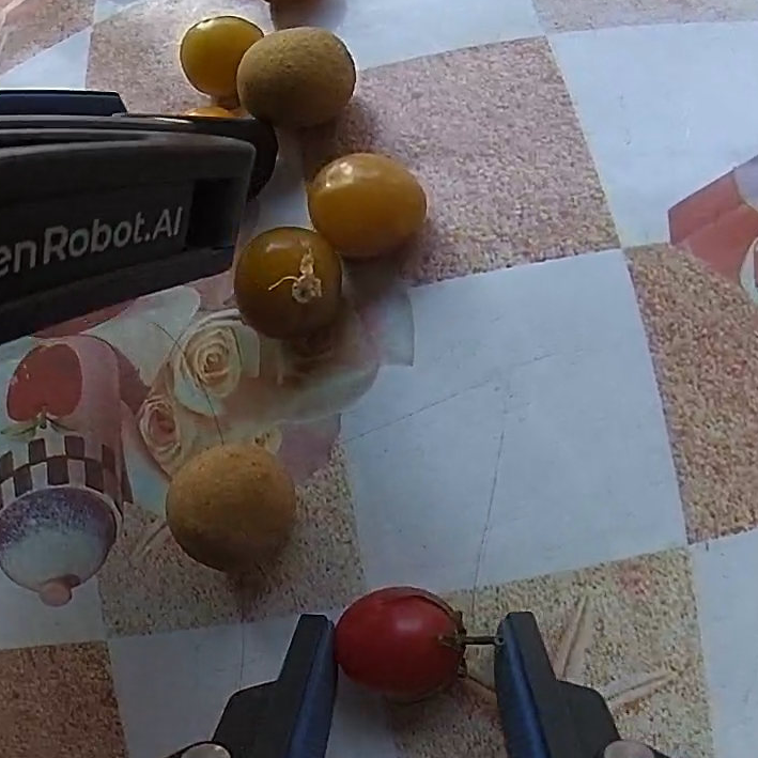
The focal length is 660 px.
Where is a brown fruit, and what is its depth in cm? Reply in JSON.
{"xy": [229, 499], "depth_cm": 11.6}
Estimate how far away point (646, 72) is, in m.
0.13
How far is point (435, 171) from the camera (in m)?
0.14
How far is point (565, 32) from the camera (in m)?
0.14
